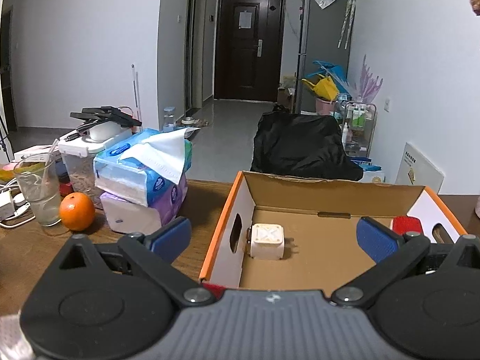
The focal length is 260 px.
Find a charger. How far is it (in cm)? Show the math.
Pixel: (266, 240)
Edges: (250, 240), (284, 242)
Size in pixels = √((284 - 250)² + (242 - 240)²) = 34 px
True size ≈ 4.2 cm
Distance = focal length × true size / size in pixels = 260 × 4.2 / 34 = 32.1 cm
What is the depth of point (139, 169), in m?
0.291
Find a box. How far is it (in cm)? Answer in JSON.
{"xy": [220, 236], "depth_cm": 26.5}
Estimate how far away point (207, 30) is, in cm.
376.3
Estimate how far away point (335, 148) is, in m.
1.418
